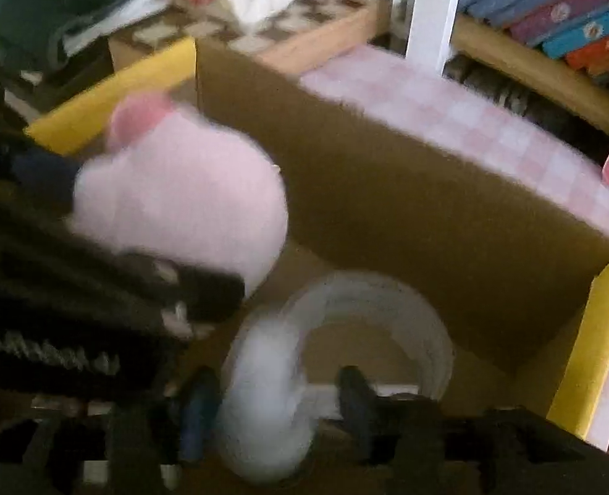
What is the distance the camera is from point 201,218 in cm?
13.9

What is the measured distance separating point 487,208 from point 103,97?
18.0cm

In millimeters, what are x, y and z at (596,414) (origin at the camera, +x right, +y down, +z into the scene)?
(178, 97, 226)

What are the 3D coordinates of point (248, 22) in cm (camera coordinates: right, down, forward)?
(-4.8, -20.7, 39.0)

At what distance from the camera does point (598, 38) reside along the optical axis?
0.374 m

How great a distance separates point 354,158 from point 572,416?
5.64 inches

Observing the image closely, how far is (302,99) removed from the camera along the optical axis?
0.686 ft

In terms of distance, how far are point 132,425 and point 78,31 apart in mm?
456

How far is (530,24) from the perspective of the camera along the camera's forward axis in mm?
420

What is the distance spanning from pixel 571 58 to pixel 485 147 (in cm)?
18.2

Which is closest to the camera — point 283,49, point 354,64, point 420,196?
point 420,196

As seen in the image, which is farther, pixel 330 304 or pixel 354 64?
pixel 354 64

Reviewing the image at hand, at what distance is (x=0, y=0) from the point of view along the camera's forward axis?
428 mm

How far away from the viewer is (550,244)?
169mm

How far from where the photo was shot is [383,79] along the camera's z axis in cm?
43.1

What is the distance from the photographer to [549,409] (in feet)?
0.437

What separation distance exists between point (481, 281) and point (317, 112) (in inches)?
4.26

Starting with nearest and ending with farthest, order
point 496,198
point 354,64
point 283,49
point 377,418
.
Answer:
point 377,418
point 496,198
point 283,49
point 354,64

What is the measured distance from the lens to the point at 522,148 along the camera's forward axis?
0.379 meters

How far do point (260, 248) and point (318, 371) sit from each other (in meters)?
0.107

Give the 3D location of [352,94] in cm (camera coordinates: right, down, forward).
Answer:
(4.5, -14.1, 41.0)

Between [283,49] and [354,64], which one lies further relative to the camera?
[354,64]

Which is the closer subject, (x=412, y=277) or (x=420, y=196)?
(x=420, y=196)
